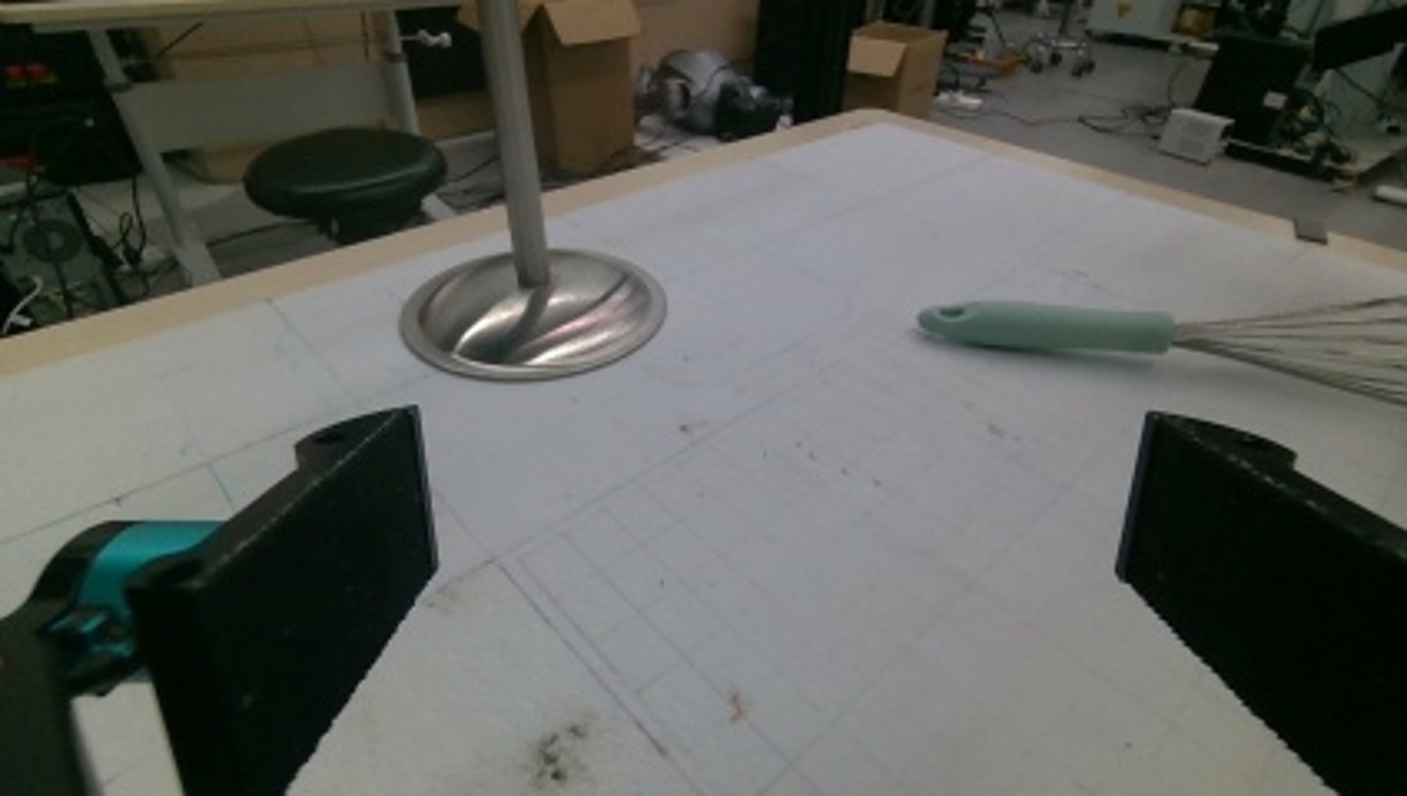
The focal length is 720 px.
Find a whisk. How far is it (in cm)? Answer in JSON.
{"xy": [1335, 343], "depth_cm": 40.2}
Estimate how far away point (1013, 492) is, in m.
0.31
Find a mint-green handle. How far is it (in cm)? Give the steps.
Pixel: (1010, 323)
Edges: (920, 322), (1172, 329)
Size in pixels = √((1172 - 920)² + (329 - 322)²) = 252 px
Real size ≈ 12.6 cm
Distance = focal length × real size / size in pixels = 720 × 12.6 / 252 = 36.0 cm
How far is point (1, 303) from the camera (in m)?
1.28
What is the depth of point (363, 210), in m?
1.12
